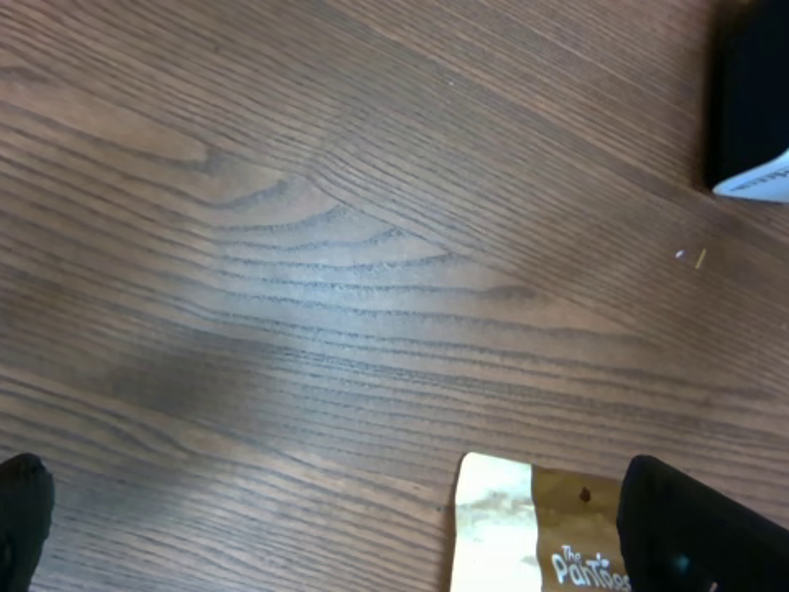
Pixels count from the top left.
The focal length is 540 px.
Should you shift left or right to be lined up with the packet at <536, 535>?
right
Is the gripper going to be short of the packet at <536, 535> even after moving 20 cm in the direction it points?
no
